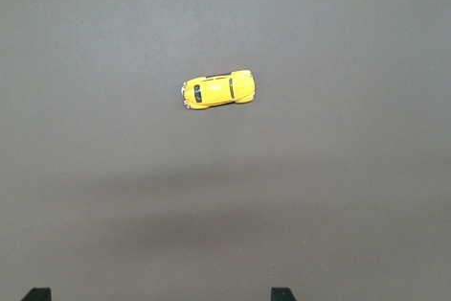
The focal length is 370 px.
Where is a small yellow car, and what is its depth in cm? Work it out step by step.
Location: (235, 86)
Endpoints: (182, 95), (253, 85)
Span in the image = √((253 − 182)² + (95 − 85)²) = 72 px
Real span ≈ 10.8 cm
Distance from the camera = focal length × real span / span in the image = 370 × 10.8 / 72 = 55.5 cm
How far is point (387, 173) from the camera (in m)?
0.597
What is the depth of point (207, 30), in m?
0.557
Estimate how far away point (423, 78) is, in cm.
57.1
